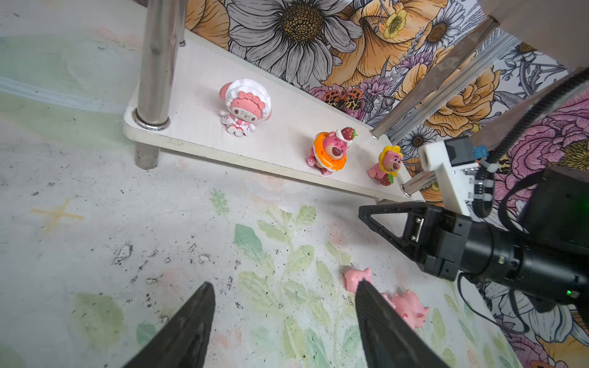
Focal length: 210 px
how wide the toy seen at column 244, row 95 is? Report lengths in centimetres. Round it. Around 5 cm, I'd say.
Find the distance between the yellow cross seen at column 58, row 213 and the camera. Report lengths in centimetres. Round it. It's roughly 18 cm from the lens.
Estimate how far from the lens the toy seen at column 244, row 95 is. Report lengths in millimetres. It's 213 mm away.
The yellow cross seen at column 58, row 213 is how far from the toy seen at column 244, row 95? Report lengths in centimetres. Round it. Around 19 cm, point to point.
